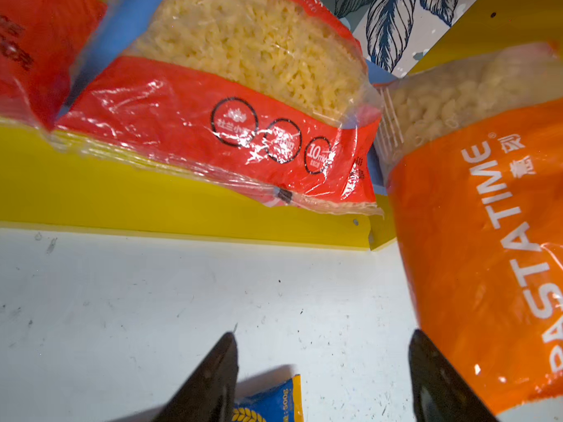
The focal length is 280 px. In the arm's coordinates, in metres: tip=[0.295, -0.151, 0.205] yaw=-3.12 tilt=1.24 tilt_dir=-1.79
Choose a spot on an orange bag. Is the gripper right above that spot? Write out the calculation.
Orange bag: at (560, 260)
Going straight down, the gripper lands at: (183, 390)
Gap right in the image ≈ 0.118 m
Gap up in the image ≈ 0.040 m
Image right, in the arm's axes = (cos(yaw), sin(yaw)) = (cos(-3.12), sin(-3.12)) = (-1.000, -0.022)
Image up, in the arm's axes = (-sin(yaw), cos(yaw)) = (0.022, -1.000)
Move = gap right · image right + gap up · image up = 0.118 · (-1.000, -0.022) + 0.040 · (0.022, -1.000) = (-0.117, -0.043) m
Target = tip + move = (0.295, -0.151) + (-0.117, -0.043) = (0.178, -0.194) m
Length of the move = √((-0.117)² + (-0.043)²) = 0.125 m
Lined up (within 0.02 m)? 0.125 ≥ 0.02, so no
